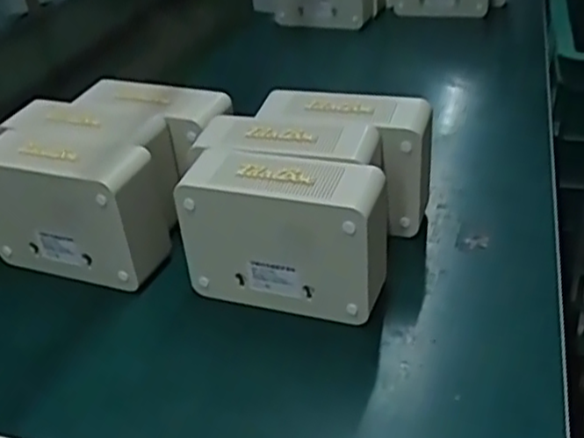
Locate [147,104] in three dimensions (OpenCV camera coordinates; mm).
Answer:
(-120, -94, 576)

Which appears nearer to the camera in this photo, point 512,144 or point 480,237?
point 480,237

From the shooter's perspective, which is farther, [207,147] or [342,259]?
[207,147]

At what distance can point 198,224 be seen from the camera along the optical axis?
0.49 meters

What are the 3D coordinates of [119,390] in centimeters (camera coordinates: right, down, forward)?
(-12.2, 12.1, 49.0)

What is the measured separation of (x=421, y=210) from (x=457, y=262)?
0.174ft

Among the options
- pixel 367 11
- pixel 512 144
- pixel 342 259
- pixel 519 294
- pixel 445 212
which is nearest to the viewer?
pixel 342 259

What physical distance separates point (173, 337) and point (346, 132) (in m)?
0.20

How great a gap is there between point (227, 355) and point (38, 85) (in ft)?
2.78

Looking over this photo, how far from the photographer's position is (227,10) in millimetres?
1089

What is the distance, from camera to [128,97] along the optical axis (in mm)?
588

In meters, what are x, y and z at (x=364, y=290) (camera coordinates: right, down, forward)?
(0.049, 0.049, 0.473)

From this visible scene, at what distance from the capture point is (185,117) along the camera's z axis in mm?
561

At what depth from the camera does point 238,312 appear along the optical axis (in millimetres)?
520

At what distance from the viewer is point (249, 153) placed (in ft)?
1.64

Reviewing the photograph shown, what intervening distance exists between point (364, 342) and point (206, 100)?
0.795 feet

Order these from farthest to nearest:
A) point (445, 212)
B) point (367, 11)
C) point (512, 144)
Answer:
point (367, 11) → point (512, 144) → point (445, 212)

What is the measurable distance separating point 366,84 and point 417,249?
1.912 feet

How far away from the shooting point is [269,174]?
1.549 ft

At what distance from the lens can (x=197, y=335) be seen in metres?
0.51

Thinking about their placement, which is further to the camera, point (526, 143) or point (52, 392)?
point (526, 143)

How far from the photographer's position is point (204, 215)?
1.591 ft

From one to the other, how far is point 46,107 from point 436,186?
0.34 metres
